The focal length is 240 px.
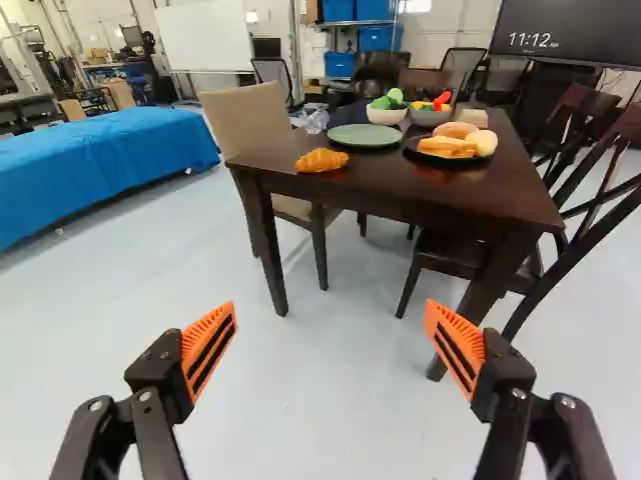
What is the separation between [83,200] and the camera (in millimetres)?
1564

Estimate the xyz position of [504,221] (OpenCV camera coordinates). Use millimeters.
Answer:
(319, -51, 438)

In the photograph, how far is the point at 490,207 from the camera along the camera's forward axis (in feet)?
1.496

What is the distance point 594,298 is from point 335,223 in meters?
1.410

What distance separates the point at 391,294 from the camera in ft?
3.890

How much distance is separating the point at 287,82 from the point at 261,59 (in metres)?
0.312

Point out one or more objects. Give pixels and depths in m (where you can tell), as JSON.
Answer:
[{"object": "black plate", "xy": [480, 161], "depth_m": 0.631}, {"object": "beige chair", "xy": [251, 124], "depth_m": 1.115}, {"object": "dark table", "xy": [400, 191], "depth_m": 0.515}, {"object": "green plate", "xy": [364, 136], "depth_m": 0.832}, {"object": "golden croissant", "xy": [322, 161], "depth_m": 0.575}, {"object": "dark chair", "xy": [590, 225]}]

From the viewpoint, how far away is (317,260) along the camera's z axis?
3.705 ft

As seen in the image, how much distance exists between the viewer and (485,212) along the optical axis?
44.6 centimetres

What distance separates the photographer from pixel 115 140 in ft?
5.149

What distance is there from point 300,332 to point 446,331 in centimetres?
95.8

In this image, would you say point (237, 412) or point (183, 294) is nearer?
point (237, 412)

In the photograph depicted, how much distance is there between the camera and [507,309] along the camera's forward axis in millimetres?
1086

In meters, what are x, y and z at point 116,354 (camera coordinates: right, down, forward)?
(-0.871, 0.430, 0.968)

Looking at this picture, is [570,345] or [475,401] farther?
[570,345]

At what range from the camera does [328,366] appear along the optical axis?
927 millimetres

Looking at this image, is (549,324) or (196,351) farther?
(549,324)

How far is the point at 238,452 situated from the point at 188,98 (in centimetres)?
654.7
